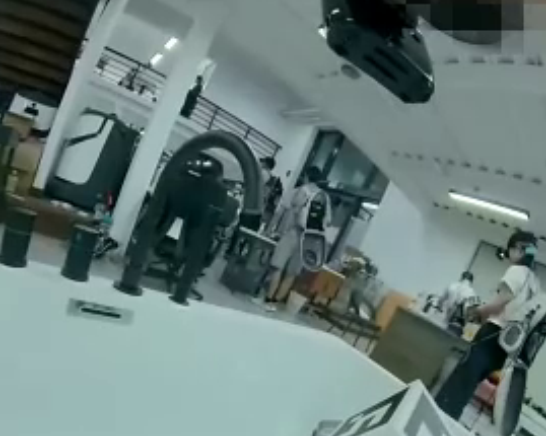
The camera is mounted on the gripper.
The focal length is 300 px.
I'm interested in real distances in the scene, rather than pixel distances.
(1) Distance between point column 65, row 305 and point column 55, row 418 please
Solution: 0.212 m.
(2) which one is more distant point column 55, row 418 or point column 47, row 122
Solution: Point column 47, row 122.
(3) Point column 55, row 380 to point column 137, row 55, how far?
Solution: 8.785 m.
(4) Find the depth of point column 55, row 380.
Solution: 0.370 m.
